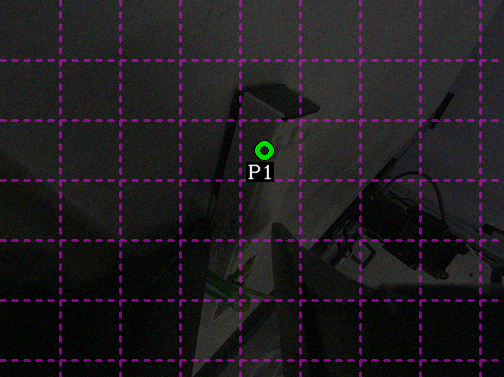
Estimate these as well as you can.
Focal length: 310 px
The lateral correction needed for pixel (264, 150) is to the right.
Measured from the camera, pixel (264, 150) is 11.5 centimeters away.
